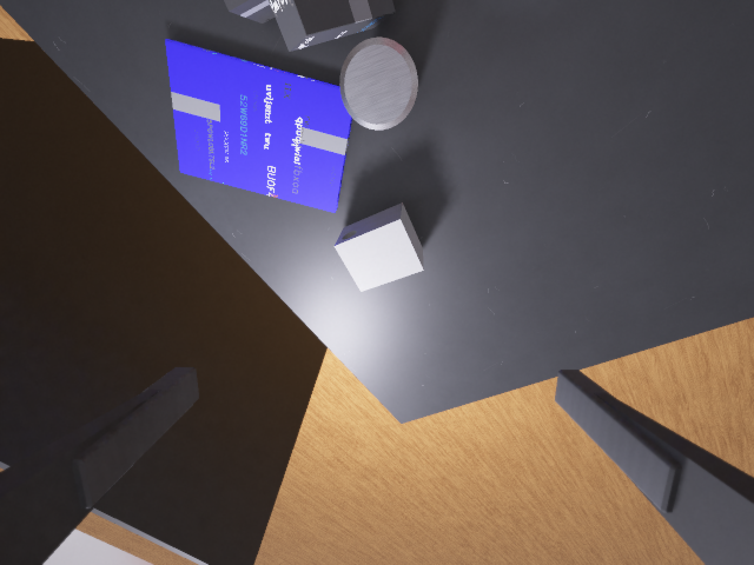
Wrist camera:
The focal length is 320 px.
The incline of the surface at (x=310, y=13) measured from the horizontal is 46°.
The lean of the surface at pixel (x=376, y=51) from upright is 88°.
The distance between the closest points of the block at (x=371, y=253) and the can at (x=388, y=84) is 96 millimeters.
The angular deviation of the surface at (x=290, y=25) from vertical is 46°.
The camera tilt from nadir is 33°.
